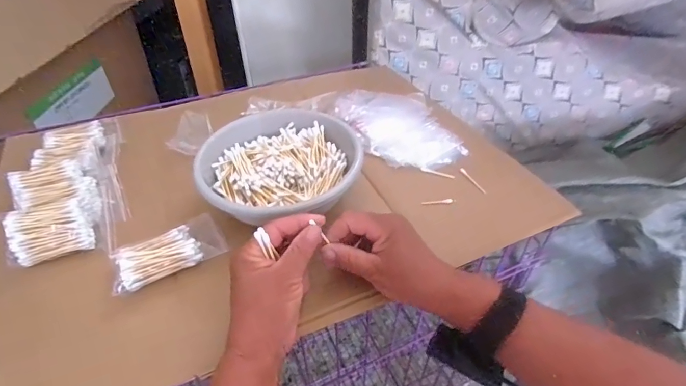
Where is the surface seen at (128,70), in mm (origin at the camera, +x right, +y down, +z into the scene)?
(-633, -364, 1146)

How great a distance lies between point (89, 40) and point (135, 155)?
65.7 centimetres

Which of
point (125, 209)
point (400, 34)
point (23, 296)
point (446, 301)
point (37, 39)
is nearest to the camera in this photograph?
point (446, 301)

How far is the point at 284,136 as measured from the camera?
0.500 meters

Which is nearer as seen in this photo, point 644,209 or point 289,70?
point 644,209

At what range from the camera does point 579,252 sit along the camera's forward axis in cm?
78.2

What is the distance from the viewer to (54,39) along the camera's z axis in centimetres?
88.8

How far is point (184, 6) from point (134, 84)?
277 mm

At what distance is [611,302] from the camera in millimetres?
779

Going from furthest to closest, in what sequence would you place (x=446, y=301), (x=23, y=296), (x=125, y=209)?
(x=125, y=209) > (x=23, y=296) > (x=446, y=301)

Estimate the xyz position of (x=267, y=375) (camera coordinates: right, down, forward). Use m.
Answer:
(-0.059, 0.143, 0.305)

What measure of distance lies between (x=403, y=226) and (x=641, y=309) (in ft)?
2.152

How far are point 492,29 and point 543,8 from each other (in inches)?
3.65

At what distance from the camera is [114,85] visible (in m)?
1.090

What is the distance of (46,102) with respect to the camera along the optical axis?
2.855 feet

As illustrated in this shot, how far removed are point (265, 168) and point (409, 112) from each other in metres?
0.265

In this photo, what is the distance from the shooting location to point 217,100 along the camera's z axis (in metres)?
0.666

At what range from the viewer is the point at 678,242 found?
696 mm

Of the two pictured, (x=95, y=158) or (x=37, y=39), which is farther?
(x=37, y=39)

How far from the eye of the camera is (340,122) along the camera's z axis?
19.49 inches

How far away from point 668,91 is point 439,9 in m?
0.557

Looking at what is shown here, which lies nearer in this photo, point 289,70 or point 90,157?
point 90,157

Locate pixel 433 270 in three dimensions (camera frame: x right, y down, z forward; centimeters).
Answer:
(8.1, 6.9, 34.7)
